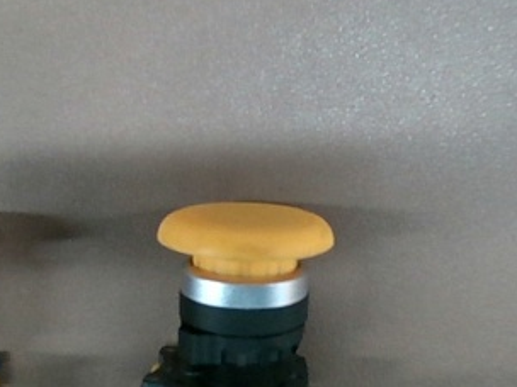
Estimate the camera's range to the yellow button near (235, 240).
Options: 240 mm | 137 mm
137 mm

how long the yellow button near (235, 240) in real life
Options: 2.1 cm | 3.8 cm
3.8 cm

